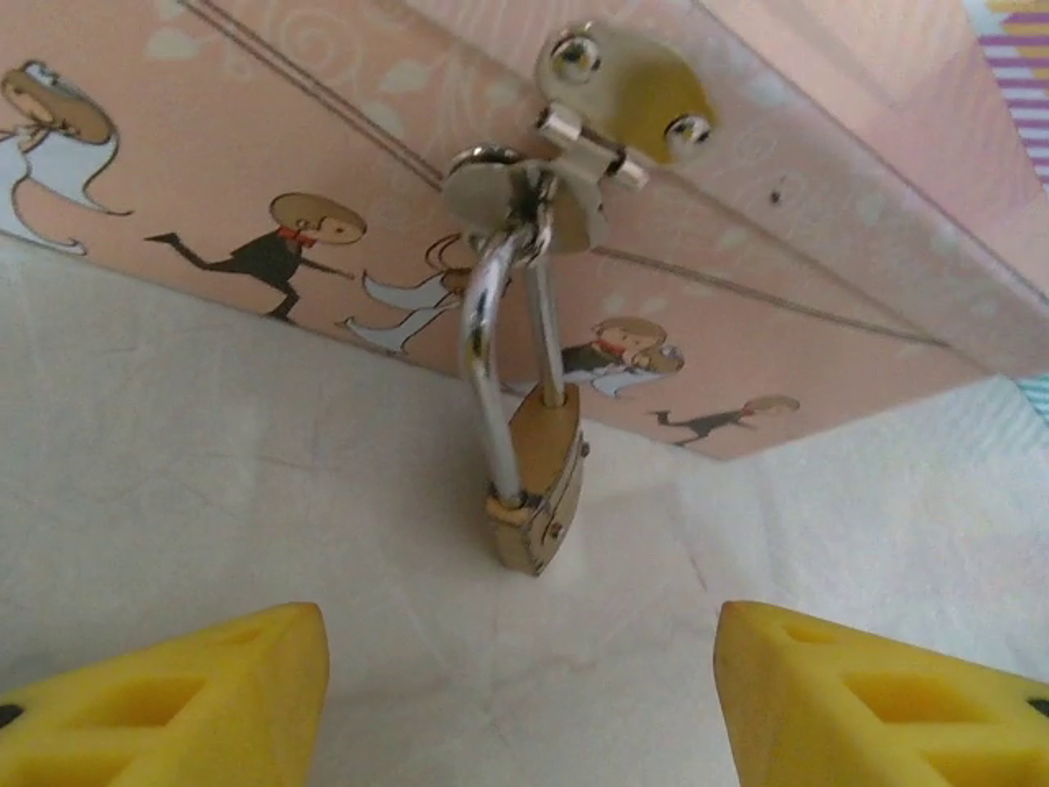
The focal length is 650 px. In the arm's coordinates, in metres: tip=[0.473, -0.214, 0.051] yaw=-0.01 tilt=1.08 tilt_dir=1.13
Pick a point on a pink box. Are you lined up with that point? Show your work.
Pink box: pixel (246, 148)
Spot straight below the gripper: (421, 654)
Offset right in the image ≈ -0.053 m
Offset up in the image ≈ 0.051 m
Image right, in the arm's axes = (cos(yaw), sin(yaw)) = (cos(-0.01), sin(-0.01)) = (1.000, -0.010)
Image up, in the arm's axes = (-sin(yaw), cos(yaw)) = (0.010, 1.000)
Move = offset right × image right + offset up × image up = -0.053 × (1.000, -0.010) + 0.051 × (0.010, 1.000) = (-0.052, 0.052) m
New position = tip + move = (0.473, -0.214) + (-0.052, 0.052) = (0.421, -0.162) m
Distance to move = √((-0.052)² + 0.052²) = 0.074 m
Lined up (within 0.02 m)? 0.074 ≥ 0.02, so no
